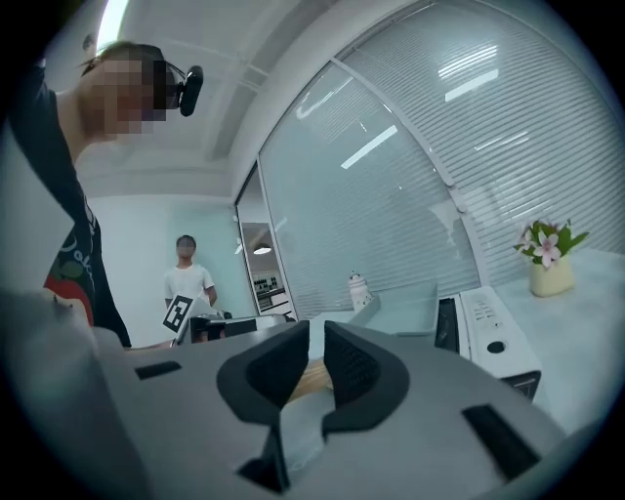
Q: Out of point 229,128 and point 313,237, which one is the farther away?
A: Point 229,128
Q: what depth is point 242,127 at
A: ~1.78 m
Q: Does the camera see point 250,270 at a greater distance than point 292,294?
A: Yes
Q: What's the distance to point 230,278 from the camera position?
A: ~1.78 m
